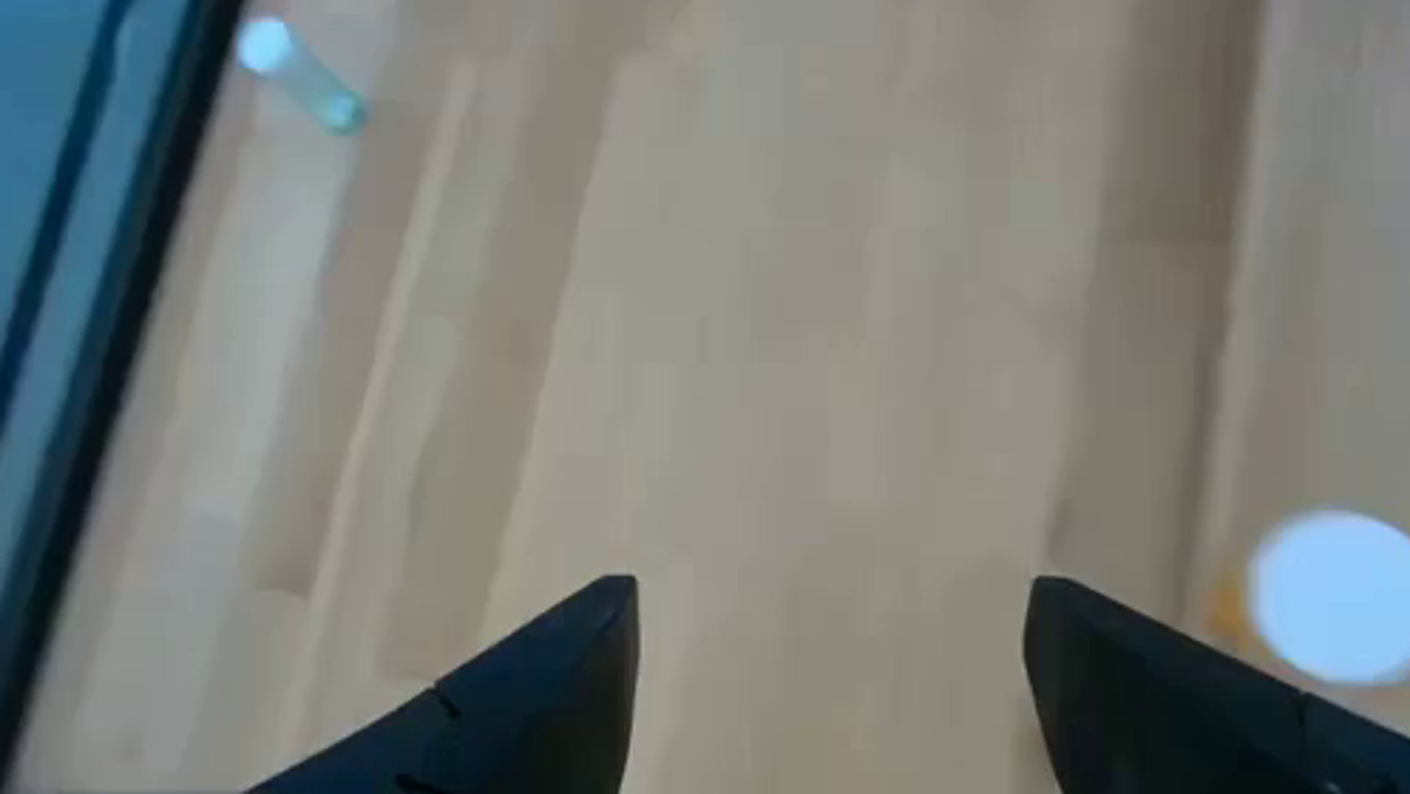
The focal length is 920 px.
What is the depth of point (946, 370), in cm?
39.0
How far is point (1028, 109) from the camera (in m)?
0.40
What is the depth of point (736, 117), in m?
0.44
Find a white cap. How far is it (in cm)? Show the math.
Pixel: (1346, 588)
Opposite edges: (1347, 514), (1347, 681)
Span in pixels = 681 - 514 = 167 px
Real span ≈ 4.4 cm
Depth = focal length * real span / span in pixels = 920 * 4.4 / 167 = 24.2 cm
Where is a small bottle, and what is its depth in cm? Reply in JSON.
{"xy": [273, 55], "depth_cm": 43.0}
